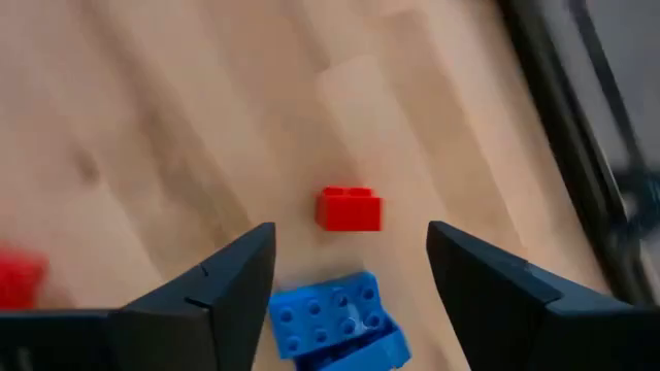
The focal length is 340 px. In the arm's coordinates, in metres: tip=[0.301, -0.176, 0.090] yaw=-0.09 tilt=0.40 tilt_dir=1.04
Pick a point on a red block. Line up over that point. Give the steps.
Red block: at (349, 207)
Spot straight below the gripper: (323, 218)
Gap right in the picture ≈ 0.014 m
Gap up in the picture ≈ 0.005 m
Picture right, in the arm's axes = (cos(yaw), sin(yaw)) = (cos(-0.09), sin(-0.09)) = (0.996, -0.090)
Picture up, in the arm's axes = (-sin(yaw), cos(yaw)) = (0.090, 0.996)
Move = gap right × picture right + gap up × picture up = 0.014 × (0.996, -0.090) + 0.005 × (0.090, 0.996) = (0.014, 0.004) m
Goal = tip + move = (0.301, -0.176) + (0.014, 0.004) = (0.315, -0.172) m
Length of the move = √(0.014² + 0.004²) = 0.015 m
Lined up before the move (within 0.02 m)? 0.015 < 0.02, so yes
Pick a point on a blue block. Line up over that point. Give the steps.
Blue block: at (326, 313)
Spot straight below the gripper: (323, 218)
Gap right in the picture ≈ 0.003 m
Gap up in the picture ≈ -0.055 m
Picture right, in the arm's axes = (cos(yaw), sin(yaw)) = (cos(-0.09), sin(-0.09)) = (0.996, -0.090)
Picture up, in the arm's axes = (-sin(yaw), cos(yaw)) = (0.090, 0.996)
Move = gap right × picture right + gap up × picture up = 0.003 × (0.996, -0.090) + (-0.055) × (0.090, 0.996) = (-0.002, -0.055) m
Goal = tip + move = (0.301, -0.176) + (-0.002, -0.055) = (0.299, -0.231) m
Length of the move = √((-0.002)² + (-0.055)²) = 0.055 m
Lined up before the move (within 0.02 m)? 0.055 ≥ 0.02, so no
